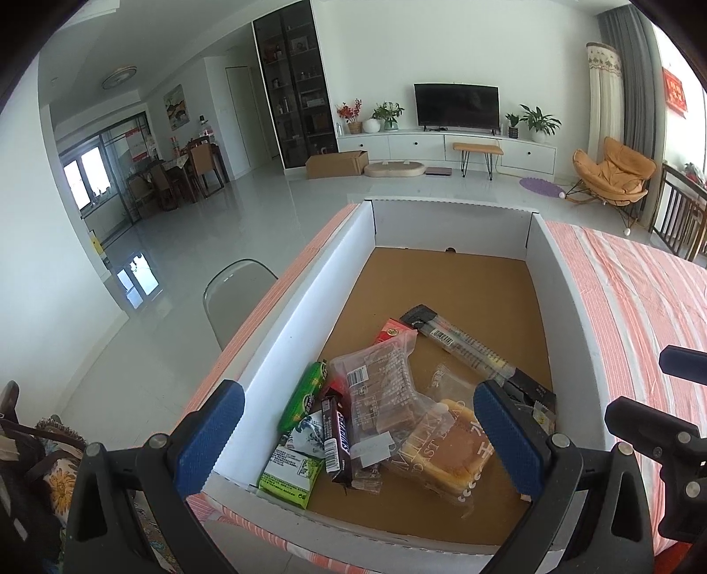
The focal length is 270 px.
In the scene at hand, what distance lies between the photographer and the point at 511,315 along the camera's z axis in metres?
0.340

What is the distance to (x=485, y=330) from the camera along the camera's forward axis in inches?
12.99

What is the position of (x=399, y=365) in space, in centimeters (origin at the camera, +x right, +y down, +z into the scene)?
(4.1, 6.0, 25.6)

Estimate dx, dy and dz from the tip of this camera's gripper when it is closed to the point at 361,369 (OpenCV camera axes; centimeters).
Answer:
(0.5, 3.3, 14.4)

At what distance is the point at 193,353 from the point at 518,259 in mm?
1402

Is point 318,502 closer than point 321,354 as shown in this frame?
Yes

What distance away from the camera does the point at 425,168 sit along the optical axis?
7.857 ft

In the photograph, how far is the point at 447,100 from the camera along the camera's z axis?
205.8 centimetres

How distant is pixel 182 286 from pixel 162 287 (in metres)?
0.247

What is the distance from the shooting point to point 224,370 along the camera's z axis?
1.095 feet

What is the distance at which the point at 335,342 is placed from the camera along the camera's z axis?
1.164ft

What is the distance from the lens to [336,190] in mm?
2396

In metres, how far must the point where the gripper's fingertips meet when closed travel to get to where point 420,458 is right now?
0.123

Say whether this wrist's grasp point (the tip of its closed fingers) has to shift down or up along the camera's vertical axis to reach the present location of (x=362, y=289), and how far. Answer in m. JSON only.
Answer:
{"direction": "up", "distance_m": 0.057}

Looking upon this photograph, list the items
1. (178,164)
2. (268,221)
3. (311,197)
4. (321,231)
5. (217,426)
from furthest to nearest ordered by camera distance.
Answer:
(178,164) > (311,197) > (268,221) > (321,231) > (217,426)

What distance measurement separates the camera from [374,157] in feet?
8.646

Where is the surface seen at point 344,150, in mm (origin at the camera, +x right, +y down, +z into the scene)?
(-135, -1710, 2697)

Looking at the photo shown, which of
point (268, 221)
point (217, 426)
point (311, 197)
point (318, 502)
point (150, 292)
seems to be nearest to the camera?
point (217, 426)

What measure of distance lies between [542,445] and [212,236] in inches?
101.84

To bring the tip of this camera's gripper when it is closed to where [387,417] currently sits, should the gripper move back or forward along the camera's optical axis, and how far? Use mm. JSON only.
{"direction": "forward", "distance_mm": 96}

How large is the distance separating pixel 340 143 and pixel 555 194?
228.2cm

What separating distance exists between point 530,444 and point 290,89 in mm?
3478

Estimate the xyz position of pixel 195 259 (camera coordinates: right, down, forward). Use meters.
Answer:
(-1.304, -0.353, 1.906)

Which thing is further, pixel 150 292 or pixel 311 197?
pixel 311 197

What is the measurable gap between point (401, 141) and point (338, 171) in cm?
73.5

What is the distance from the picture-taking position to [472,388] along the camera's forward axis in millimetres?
248
